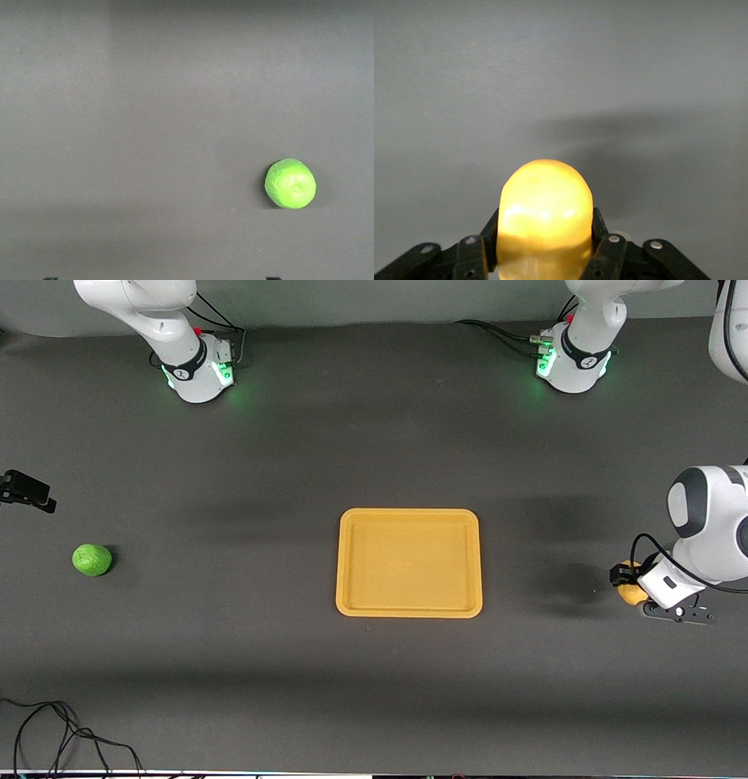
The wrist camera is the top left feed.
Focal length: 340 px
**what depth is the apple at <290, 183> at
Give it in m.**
0.487 m.

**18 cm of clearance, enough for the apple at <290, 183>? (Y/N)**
Y.

